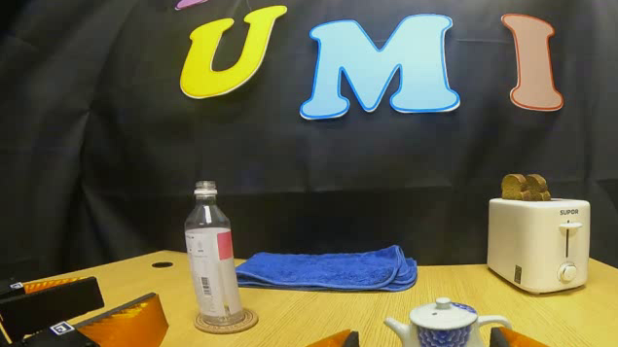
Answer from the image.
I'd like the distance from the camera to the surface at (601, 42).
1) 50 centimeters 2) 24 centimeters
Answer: 1) 50 centimeters
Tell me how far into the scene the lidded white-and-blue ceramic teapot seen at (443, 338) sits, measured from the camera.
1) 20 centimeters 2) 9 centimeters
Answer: 1) 20 centimeters
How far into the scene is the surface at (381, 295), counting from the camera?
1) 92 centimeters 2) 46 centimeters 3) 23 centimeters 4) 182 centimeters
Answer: 2) 46 centimeters
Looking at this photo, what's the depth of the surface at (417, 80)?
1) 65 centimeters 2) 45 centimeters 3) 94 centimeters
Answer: 1) 65 centimeters
